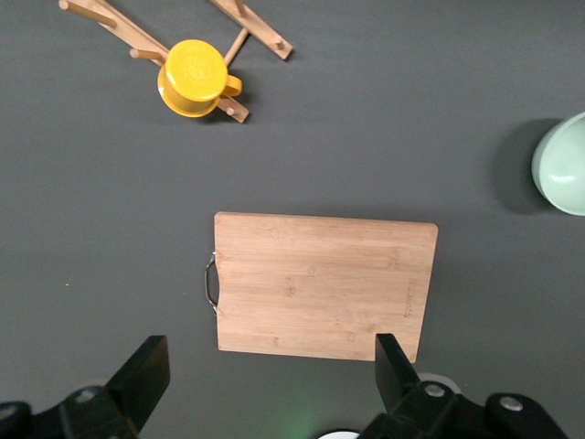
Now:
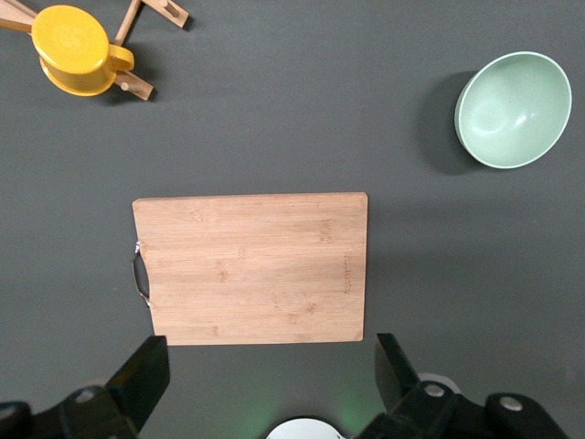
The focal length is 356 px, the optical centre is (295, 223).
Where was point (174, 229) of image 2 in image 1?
[250, 243]
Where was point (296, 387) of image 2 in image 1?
[344, 401]
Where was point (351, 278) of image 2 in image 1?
[412, 303]
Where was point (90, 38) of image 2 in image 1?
[211, 69]
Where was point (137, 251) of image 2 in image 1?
[212, 260]
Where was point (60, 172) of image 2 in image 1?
[150, 181]
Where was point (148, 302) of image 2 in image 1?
[216, 309]
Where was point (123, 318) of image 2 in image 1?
[189, 321]
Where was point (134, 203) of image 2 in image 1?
[216, 216]
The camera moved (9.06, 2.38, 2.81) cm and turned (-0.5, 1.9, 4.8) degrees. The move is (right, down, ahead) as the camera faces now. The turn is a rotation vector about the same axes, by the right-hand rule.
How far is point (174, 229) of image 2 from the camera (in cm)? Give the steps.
Same point in image 1: (250, 243)
Lens distortion: small
Corrected for the turn = (250, 243) rotated by (0.5, -1.9, -4.8) degrees = (240, 244)
Parallax in x = 240 − 174 = 66 px
Pixels from centre = 240 − 295 = -55 px
Depth = (focal length × move right − pixels from centre × move ahead) ÷ parallax = (356 × 9.06 − (-55) × 2.81) ÷ 66 = (3225.36 − (-154.55)) ÷ 66 = 3379.91 ÷ 66 = 51.2 cm
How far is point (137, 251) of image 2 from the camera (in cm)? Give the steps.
Same point in image 1: (212, 260)
Lens distortion: small
Corrected for the turn = (212, 260) rotated by (0.5, -1.9, -4.8) degrees = (203, 265)
Parallax in x = 203 − 137 = 66 px
Pixels from centre = 203 − 295 = -92 px
Depth = (focal length × move right − pixels from centre × move ahead) ÷ parallax = (356 × 9.06 − (-92) × 2.81) ÷ 66 = (3225.36 − (-258.52)) ÷ 66 = 3483.88 ÷ 66 = 52.8 cm
